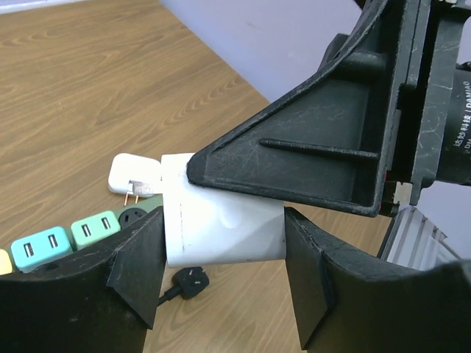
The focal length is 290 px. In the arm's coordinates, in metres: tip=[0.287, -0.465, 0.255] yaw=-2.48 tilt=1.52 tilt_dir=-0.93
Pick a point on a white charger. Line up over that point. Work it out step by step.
White charger: pixel (221, 224)
Where the gripper would land: (226, 211)
Error right in the image ≈ -0.007 m
Error up in the image ≈ -0.014 m
Image right, in the arm's axes = (cos(yaw), sin(yaw)) = (cos(-2.48), sin(-2.48)) = (-0.789, -0.614)
Image up, in the arm's axes = (-sin(yaw), cos(yaw)) = (0.614, -0.789)
Move = error right × image right + error up × image up = -0.007 × (-0.789, -0.614) + (-0.014) × (0.614, -0.789) = (-0.003, 0.015) m
Goal = tip + move = (0.287, -0.465) + (-0.003, 0.015) = (0.284, -0.450) m
Length of the move = √((-0.003)² + 0.015²) = 0.015 m
Lined up before moving (within 0.02 m)? 0.015 < 0.02, so yes
